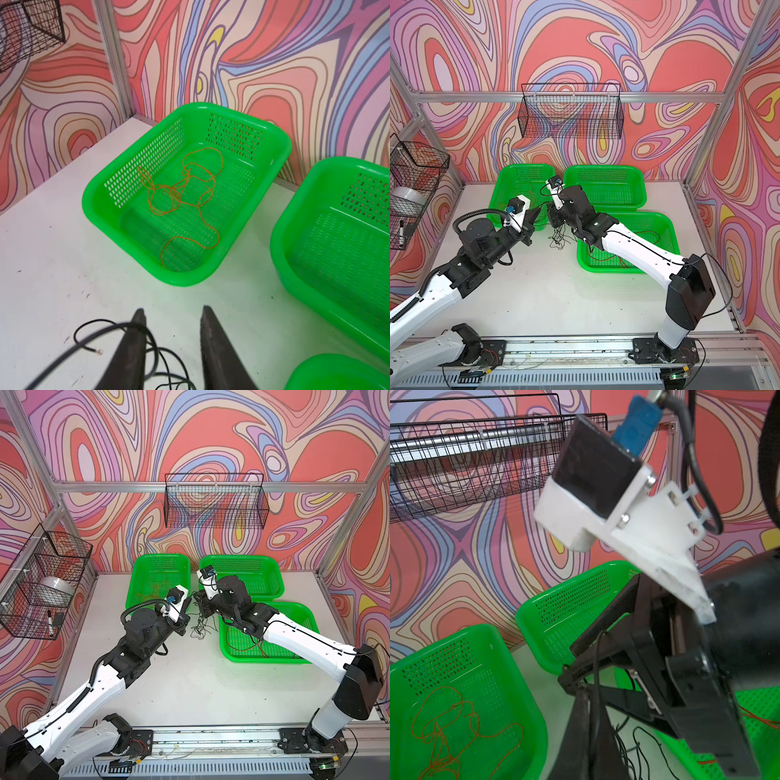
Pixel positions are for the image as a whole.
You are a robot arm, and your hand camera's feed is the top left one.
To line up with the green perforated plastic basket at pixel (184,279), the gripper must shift right.
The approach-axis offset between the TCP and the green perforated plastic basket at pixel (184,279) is 14.6 cm.
